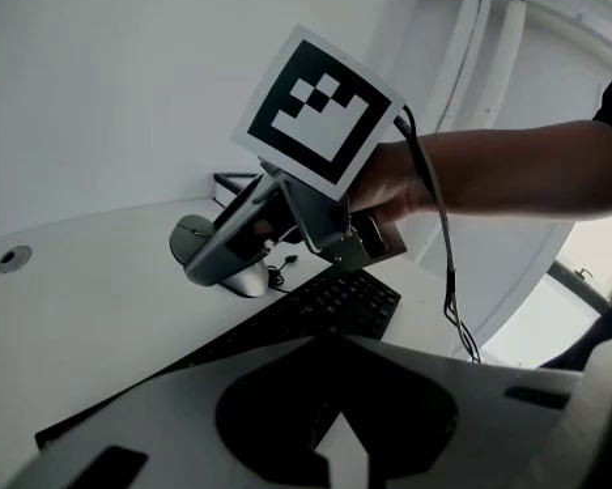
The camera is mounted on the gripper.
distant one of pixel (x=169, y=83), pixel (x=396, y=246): pixel (x=169, y=83)
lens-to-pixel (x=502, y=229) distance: 62.9cm
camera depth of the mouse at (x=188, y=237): 16.1cm
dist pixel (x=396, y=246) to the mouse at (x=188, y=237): 17.7cm
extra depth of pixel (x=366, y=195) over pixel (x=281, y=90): 5.3cm
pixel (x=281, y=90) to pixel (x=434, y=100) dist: 83.4cm
